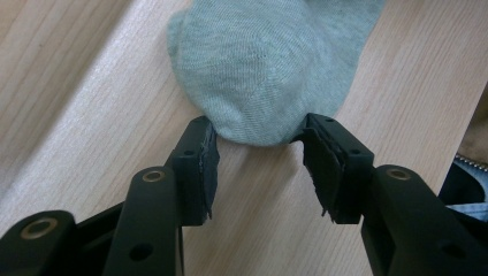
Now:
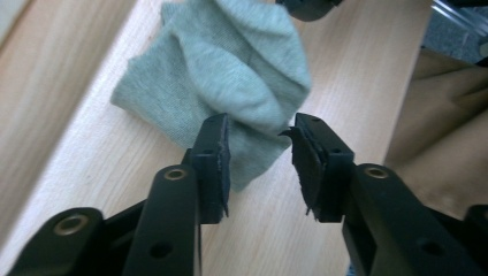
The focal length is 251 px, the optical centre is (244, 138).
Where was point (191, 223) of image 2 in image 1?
on the gripper
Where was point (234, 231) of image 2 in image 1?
hidden
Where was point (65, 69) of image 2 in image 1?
out of view
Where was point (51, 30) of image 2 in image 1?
out of view
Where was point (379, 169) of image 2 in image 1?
on the gripper
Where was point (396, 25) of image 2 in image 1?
out of view
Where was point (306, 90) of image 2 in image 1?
moved
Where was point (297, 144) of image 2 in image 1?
on the gripper
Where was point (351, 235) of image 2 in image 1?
on the gripper
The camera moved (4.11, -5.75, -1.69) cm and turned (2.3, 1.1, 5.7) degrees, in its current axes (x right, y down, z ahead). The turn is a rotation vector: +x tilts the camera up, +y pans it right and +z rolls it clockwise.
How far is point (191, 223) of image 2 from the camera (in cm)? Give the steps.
In image 1: it moves with the camera, so can't triangulate
Depth ≈ 5.7 cm
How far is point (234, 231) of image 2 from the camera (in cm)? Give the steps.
In image 1: hidden, so can't triangulate
Depth ≈ 13.7 cm
